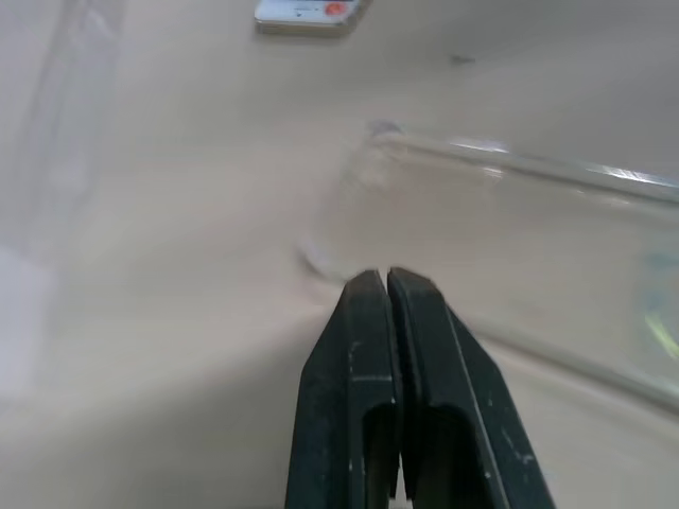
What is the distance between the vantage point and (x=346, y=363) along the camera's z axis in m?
0.063

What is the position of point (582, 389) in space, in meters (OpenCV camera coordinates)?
(0.057, 0.031, 0.096)

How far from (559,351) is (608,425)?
18 millimetres

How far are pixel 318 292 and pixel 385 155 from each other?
54mm

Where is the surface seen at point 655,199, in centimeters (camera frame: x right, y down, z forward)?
(8.8, -1.6, 11.4)

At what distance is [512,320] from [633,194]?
5.3cm

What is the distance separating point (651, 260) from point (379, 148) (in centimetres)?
8.6

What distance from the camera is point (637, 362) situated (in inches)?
3.81

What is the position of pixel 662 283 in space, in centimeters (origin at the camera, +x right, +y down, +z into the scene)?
(8.2, 0.7, 10.4)

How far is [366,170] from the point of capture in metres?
0.141

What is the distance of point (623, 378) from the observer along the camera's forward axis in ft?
0.314

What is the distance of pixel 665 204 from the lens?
11.3 centimetres

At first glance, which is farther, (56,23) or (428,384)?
(56,23)

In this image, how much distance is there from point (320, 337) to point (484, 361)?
2.6 centimetres

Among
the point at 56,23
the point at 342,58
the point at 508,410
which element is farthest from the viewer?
the point at 56,23

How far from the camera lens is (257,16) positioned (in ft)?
0.645

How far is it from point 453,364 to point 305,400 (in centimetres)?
2.3

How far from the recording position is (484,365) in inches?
2.51

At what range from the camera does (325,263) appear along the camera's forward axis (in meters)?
0.125

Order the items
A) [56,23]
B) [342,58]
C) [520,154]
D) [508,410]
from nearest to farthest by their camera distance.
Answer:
[508,410] → [520,154] → [342,58] → [56,23]

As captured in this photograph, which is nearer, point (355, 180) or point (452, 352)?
point (452, 352)

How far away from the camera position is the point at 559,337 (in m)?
0.102

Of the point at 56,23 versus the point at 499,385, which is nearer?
the point at 499,385
